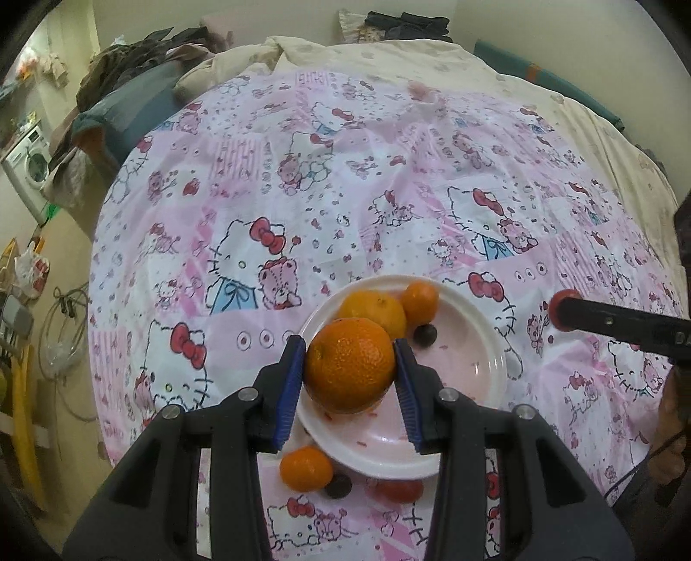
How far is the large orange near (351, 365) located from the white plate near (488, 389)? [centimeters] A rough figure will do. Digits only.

18

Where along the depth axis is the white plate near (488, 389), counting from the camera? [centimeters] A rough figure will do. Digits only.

21

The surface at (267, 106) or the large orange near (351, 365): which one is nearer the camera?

large orange near (351, 365)

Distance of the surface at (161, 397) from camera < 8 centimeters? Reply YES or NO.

NO

